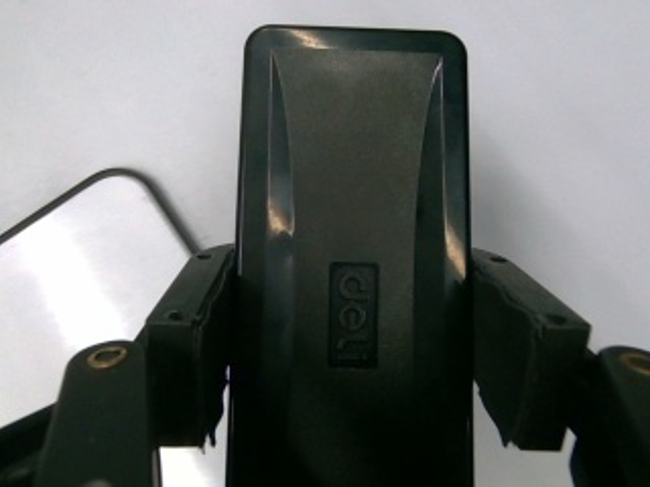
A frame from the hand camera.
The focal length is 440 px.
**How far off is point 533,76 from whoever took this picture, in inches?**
7.6 inches

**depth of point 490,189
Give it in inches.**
7.2 inches

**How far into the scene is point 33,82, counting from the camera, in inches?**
7.6 inches

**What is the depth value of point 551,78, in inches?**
7.6 inches

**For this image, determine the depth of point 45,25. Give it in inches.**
7.8 inches

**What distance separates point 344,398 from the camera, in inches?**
3.0 inches

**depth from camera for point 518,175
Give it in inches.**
7.3 inches

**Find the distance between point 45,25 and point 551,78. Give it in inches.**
9.1 inches

